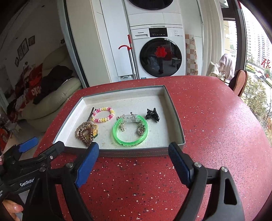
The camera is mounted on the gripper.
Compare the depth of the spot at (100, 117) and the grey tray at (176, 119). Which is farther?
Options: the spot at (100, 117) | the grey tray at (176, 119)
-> the spot at (100, 117)
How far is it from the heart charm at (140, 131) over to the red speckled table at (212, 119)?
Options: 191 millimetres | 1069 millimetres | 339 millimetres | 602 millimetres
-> 191 millimetres
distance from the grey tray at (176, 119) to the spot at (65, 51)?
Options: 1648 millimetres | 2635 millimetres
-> 1648 millimetres
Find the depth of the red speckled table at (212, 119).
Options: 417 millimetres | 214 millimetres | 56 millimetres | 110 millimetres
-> 214 millimetres
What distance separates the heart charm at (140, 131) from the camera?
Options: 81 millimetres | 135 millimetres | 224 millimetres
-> 224 millimetres
